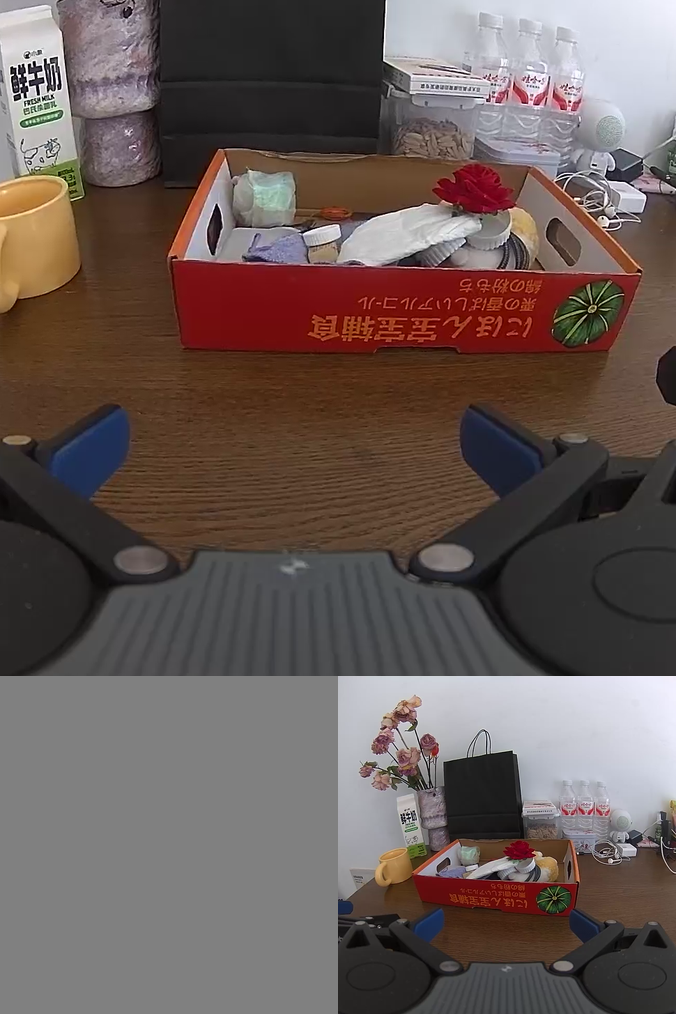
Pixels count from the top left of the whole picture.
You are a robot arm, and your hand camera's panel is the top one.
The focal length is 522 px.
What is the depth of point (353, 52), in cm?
54.4
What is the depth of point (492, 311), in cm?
32.9
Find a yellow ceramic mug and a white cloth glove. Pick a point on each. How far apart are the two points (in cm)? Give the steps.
Yellow ceramic mug: pixel (27, 244), depth ≈ 37.8 cm
White cloth glove: pixel (403, 233), depth ≈ 37.6 cm
Gap across the image ≈ 29.4 cm
Depth gap = 37.8 − 37.6 = 0.2 cm
Total distance = √(gap across the image² + depth gap²) = √(29.4² + 0.2²) = 29.4 cm
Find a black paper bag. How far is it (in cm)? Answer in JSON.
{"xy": [275, 38], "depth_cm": 53.9}
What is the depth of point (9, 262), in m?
0.375
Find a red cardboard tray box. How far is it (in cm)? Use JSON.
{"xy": [396, 313], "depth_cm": 33.1}
